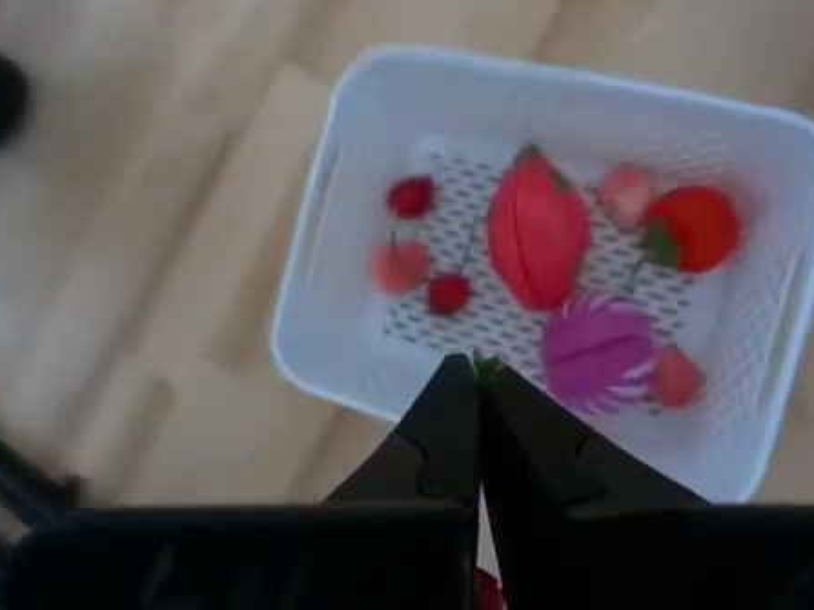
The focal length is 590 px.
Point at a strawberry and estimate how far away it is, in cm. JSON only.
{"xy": [691, 224], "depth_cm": 25.8}
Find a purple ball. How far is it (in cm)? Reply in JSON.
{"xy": [598, 350], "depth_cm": 25.2}
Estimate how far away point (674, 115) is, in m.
0.223
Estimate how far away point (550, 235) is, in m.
0.263
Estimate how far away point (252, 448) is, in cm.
34.6
